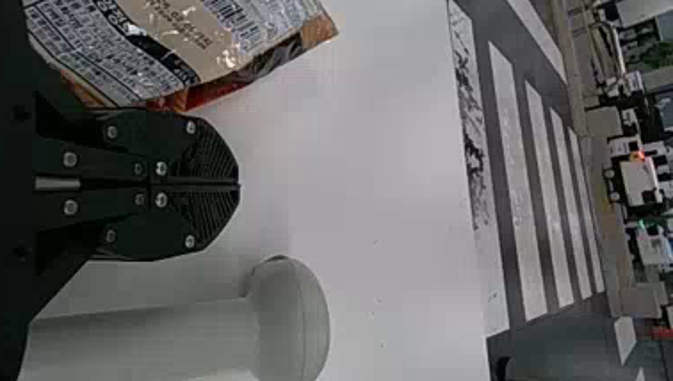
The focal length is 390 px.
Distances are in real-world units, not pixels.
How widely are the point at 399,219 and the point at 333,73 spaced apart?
0.153 m

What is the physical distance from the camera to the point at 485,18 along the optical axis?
3.179 meters

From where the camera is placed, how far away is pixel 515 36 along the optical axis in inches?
150.41

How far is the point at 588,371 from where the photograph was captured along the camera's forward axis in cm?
371.8

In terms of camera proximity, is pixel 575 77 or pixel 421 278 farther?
pixel 575 77

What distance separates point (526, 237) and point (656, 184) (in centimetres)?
436.0

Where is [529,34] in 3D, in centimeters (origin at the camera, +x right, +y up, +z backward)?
(226.4, 182.9, -434.5)

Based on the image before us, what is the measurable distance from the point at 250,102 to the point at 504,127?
10.387ft

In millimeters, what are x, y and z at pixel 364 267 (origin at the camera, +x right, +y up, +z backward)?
(24, -66, -329)

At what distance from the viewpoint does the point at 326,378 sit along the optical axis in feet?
0.921

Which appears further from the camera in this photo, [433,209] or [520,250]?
[520,250]

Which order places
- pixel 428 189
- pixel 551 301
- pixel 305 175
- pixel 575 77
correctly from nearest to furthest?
pixel 305 175 < pixel 428 189 < pixel 551 301 < pixel 575 77

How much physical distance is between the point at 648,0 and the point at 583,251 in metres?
12.439

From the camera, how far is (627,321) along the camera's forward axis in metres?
6.130

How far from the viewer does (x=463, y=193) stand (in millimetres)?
501

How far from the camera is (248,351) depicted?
6.45 inches

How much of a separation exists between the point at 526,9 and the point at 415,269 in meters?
5.100

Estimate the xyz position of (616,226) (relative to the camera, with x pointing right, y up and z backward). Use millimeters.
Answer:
(4629, -606, -6096)

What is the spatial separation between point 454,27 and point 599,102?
183.97 inches

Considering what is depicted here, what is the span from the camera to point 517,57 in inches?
146.21

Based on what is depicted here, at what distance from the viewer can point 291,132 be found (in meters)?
0.293

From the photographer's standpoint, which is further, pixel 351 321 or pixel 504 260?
pixel 504 260

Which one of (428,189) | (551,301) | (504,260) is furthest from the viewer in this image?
(551,301)
